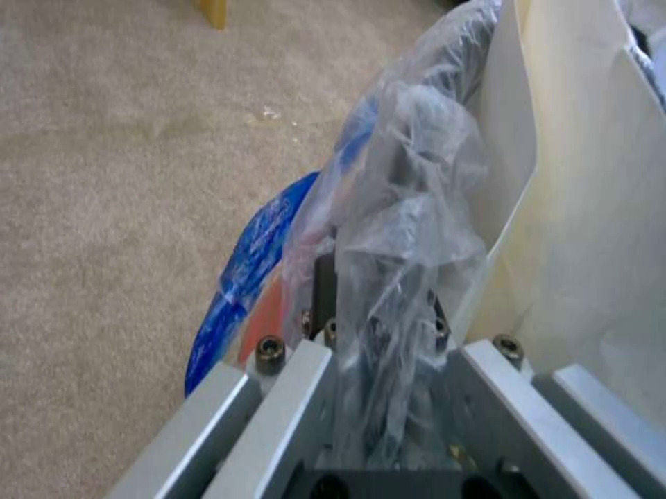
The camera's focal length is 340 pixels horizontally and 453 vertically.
The photo places point 284,116 at a depth of 74.2 cm.
The photo places point 41,363 at a depth of 34.2 cm.
The photo places point 282,30 at a depth of 97.2 cm.
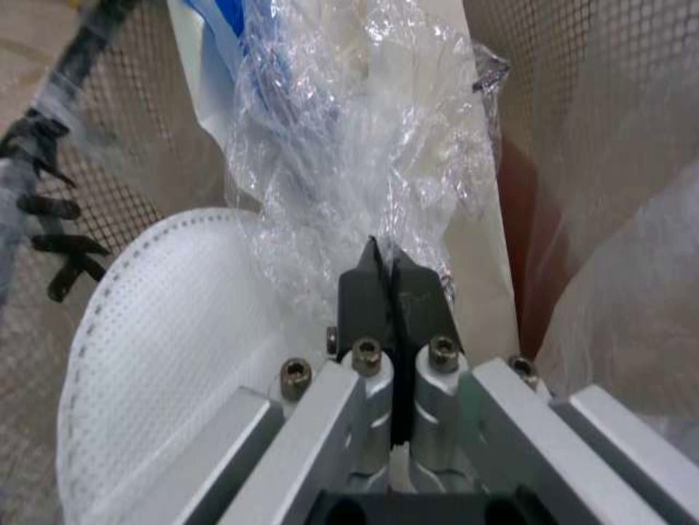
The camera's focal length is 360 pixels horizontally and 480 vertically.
The photo places point 36,23 at a depth of 99.7 cm.
The photo places point 5,230 at a depth of 12.1 cm.
The photo places point 84,35 at a depth of 14.1 cm.
